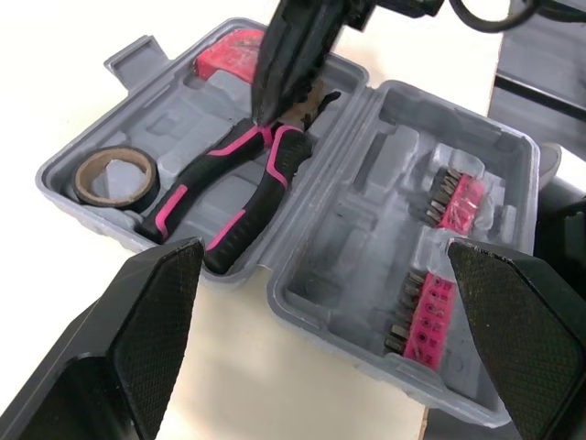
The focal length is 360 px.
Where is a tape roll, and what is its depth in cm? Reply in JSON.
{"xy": [94, 164], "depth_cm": 19.7}
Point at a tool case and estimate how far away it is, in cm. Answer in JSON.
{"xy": [344, 238], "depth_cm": 20.0}
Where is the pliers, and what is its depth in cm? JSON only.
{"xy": [247, 139], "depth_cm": 21.4}
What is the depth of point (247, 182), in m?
0.212
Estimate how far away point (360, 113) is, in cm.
24.3
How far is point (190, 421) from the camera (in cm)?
14.9
